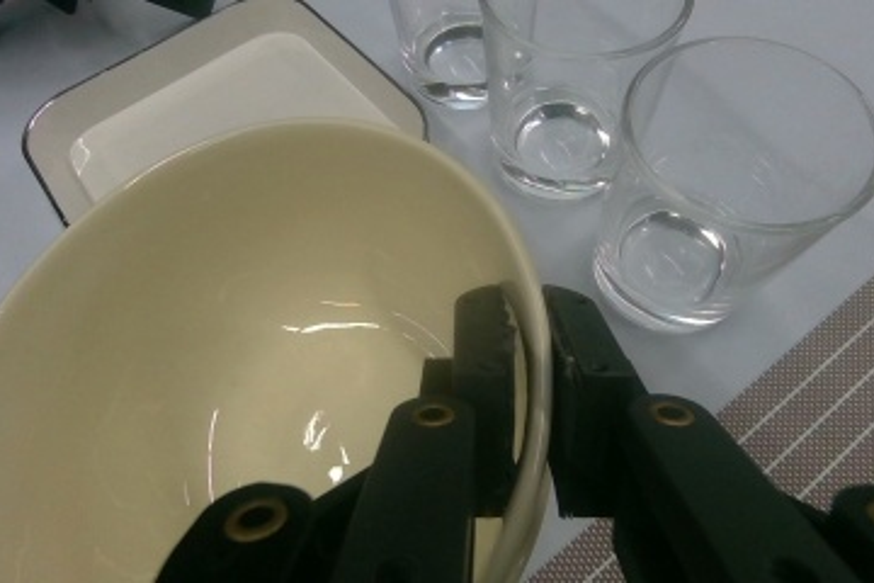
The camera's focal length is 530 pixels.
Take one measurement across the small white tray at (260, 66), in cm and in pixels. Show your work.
Actual span ≈ 16.3 cm
Opposite edges: (25, 144), (367, 61)
Span in pixels = √((367 - 25)² + (144 - 61)²) = 352 px
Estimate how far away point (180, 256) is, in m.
0.12
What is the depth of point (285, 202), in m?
0.12
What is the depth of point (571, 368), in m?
0.08
